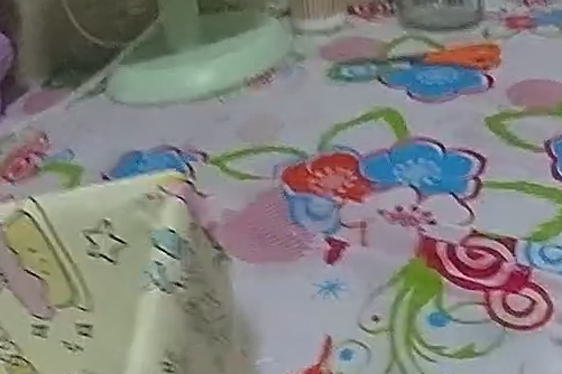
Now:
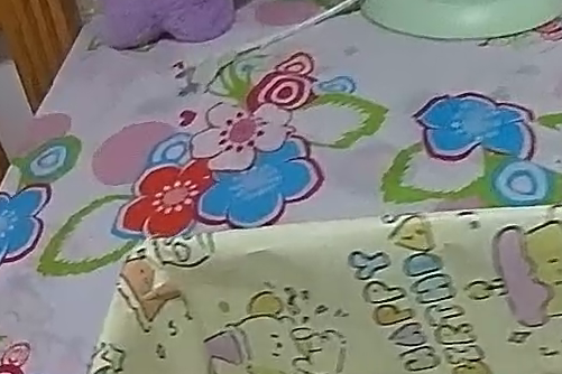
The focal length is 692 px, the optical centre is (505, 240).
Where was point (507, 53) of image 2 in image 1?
[213, 106]
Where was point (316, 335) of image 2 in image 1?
out of view
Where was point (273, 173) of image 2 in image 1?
out of view
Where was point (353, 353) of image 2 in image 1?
out of view
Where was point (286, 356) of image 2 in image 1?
out of view
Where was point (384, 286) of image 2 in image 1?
out of view
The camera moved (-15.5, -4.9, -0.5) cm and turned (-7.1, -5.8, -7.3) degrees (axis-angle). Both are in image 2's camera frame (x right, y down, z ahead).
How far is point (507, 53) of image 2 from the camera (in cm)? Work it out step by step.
Same point in image 1: (213, 106)
Lens distortion: too large to triangulate
Depth by eye ≈ 48.6 cm
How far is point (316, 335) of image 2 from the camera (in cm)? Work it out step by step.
Same point in image 1: out of view, so can't triangulate
Depth by eye ≈ 22.1 cm
